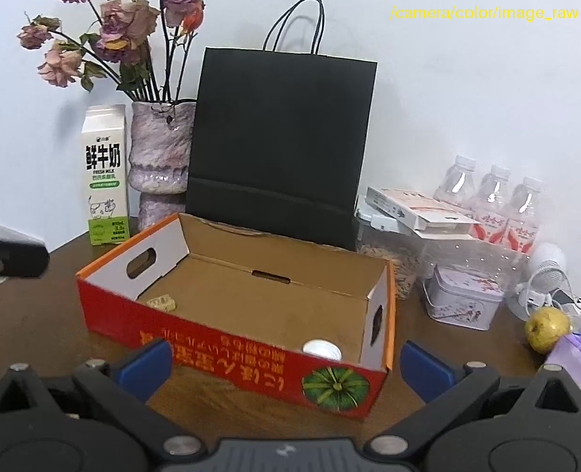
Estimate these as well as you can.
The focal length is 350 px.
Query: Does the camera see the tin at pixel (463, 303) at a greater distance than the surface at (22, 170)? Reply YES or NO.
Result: NO
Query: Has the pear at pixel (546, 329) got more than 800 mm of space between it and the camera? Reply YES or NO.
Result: NO
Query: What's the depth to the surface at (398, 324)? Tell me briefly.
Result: The surface at (398, 324) sits about 451 mm away.
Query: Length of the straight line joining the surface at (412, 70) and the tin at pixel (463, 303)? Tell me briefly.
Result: Around 361 mm.
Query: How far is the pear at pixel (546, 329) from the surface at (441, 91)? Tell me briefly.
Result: Around 389 mm.
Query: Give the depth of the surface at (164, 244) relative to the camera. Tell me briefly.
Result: 489 mm.
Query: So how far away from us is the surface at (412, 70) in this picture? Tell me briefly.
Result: 488 mm from the camera.
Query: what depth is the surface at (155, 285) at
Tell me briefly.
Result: About 458 mm from the camera.
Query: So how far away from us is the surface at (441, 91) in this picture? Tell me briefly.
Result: The surface at (441, 91) sits about 486 mm away.
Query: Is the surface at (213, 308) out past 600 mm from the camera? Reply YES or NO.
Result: NO
